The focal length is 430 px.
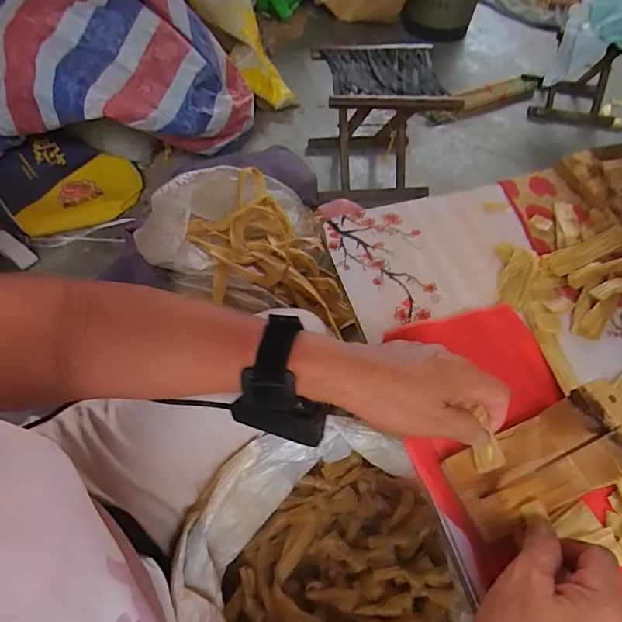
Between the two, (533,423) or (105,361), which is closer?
(105,361)

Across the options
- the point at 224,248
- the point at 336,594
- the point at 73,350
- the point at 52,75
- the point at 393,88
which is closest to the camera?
the point at 73,350

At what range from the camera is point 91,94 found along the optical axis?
0.921 metres

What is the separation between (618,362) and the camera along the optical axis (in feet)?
1.278

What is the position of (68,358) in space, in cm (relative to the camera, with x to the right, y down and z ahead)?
(-14.8, 2.9, 26.4)

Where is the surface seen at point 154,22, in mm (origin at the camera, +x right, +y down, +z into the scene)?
(-357, -659, 989)

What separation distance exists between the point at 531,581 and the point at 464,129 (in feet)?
5.100

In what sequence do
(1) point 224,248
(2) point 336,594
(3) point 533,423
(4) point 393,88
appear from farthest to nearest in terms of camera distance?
1. (4) point 393,88
2. (1) point 224,248
3. (2) point 336,594
4. (3) point 533,423

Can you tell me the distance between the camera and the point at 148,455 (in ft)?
1.262

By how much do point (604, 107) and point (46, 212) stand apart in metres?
1.949

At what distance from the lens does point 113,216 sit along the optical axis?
43.57 inches

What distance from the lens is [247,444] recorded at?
0.398m

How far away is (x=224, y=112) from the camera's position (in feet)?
3.685

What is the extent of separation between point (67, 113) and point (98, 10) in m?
0.235

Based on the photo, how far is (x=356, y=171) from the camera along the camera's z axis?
4.283 feet

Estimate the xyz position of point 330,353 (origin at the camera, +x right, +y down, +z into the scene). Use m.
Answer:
(0.013, 0.027, 0.278)

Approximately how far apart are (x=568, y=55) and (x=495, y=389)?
1.608 meters

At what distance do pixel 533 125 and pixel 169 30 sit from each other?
49.84 inches

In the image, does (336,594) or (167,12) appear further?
(167,12)

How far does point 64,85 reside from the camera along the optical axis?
2.963 ft

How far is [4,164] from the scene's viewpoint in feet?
3.588

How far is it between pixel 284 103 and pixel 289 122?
6.3 cm

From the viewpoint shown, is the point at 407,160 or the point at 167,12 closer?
the point at 167,12
